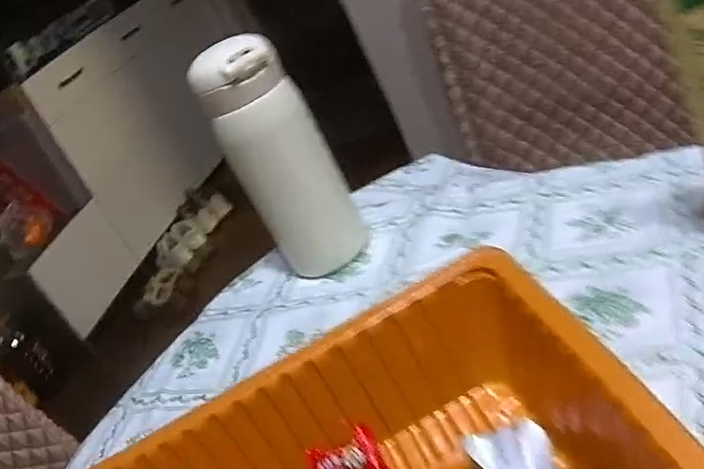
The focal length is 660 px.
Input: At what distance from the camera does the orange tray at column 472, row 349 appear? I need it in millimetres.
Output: Close to 344 mm.
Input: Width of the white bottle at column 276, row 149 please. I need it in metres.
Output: That'd be about 0.067 m.
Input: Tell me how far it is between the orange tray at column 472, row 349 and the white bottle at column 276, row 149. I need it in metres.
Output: Looks like 0.203 m.
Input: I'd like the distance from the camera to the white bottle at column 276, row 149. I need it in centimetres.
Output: About 43.9 cm from the camera.
